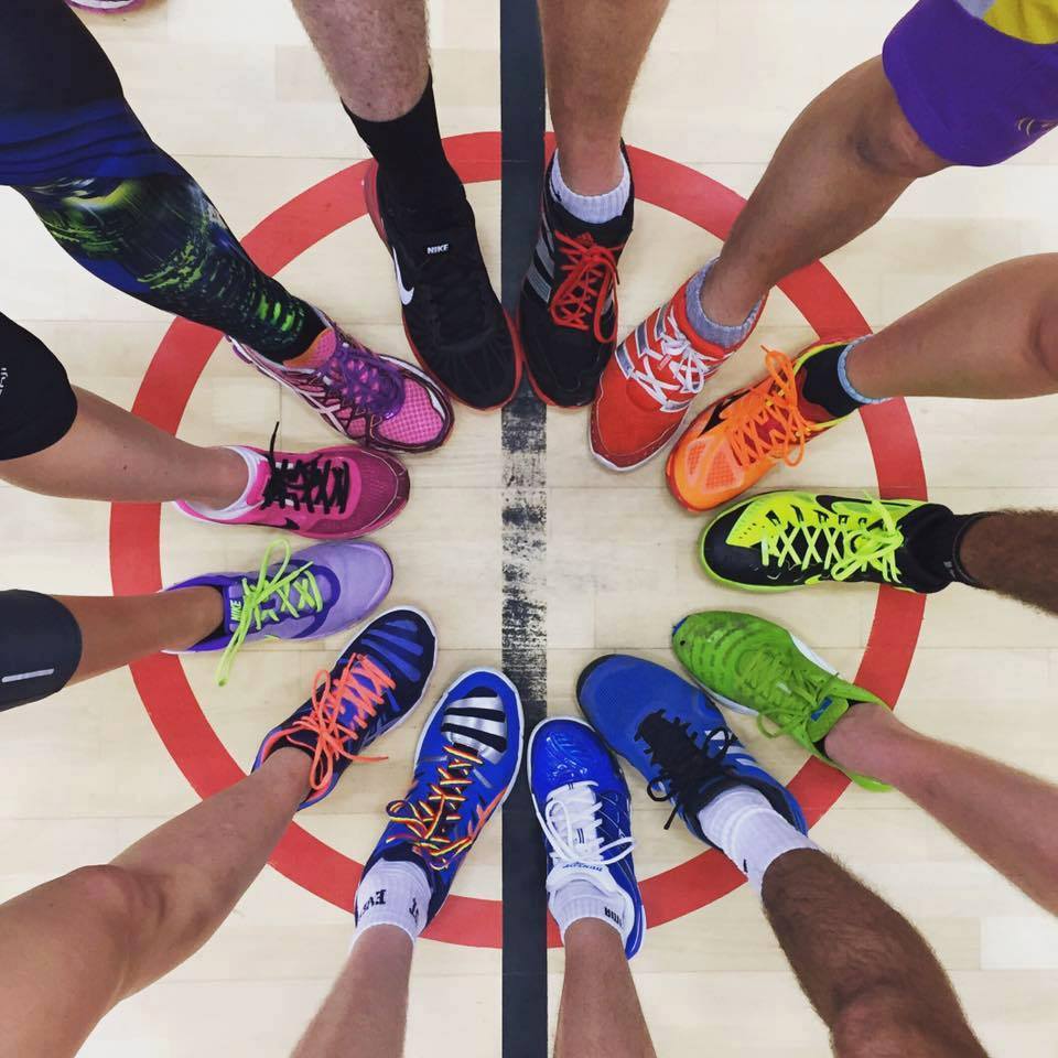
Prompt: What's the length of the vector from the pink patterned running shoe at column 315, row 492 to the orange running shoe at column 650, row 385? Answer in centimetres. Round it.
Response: 37cm

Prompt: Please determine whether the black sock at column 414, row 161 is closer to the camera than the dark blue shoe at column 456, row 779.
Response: yes

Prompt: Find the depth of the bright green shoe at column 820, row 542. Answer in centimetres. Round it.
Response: 101cm

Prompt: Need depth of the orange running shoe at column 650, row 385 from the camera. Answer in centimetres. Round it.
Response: 98cm

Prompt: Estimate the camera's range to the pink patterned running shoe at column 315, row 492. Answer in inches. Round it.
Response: 39in

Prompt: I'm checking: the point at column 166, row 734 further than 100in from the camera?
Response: no

